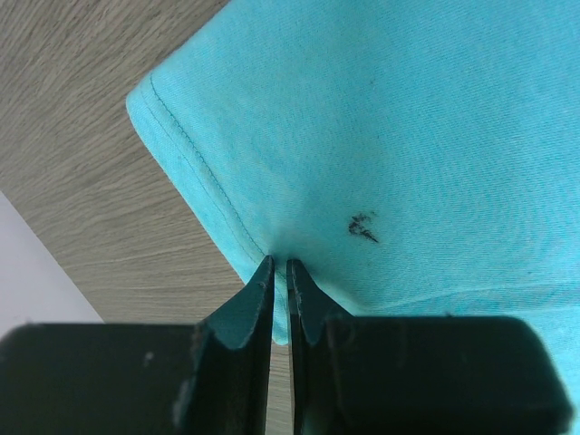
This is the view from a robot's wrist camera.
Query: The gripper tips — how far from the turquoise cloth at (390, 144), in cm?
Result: About 6.9 cm from the turquoise cloth at (390, 144).
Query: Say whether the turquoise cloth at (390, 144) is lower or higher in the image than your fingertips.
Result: In the image, the turquoise cloth at (390, 144) appears higher than the fingertips.
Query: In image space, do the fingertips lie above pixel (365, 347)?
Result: Yes.
